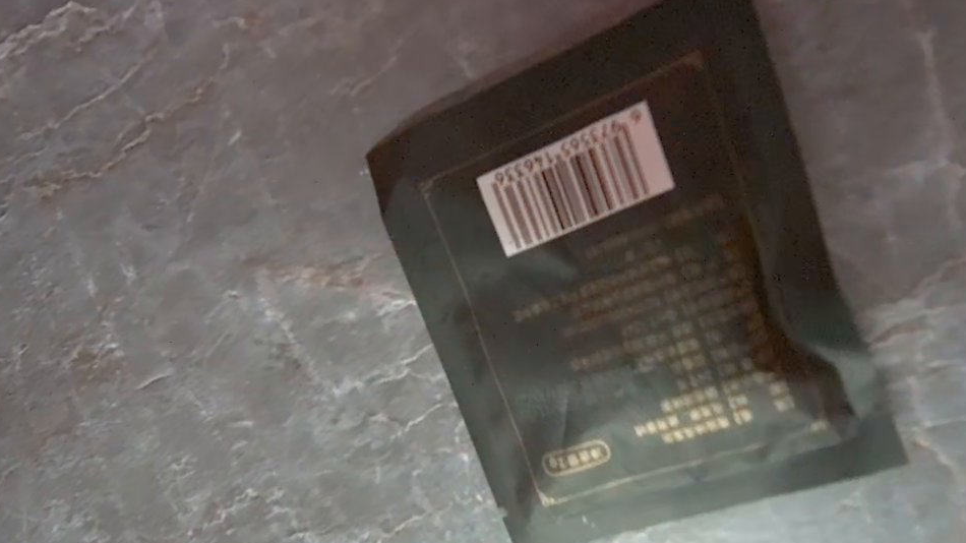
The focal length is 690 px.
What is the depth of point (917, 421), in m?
0.131
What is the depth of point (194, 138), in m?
0.157
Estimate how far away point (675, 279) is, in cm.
13.5
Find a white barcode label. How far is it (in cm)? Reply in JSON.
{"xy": [577, 181], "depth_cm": 13.7}
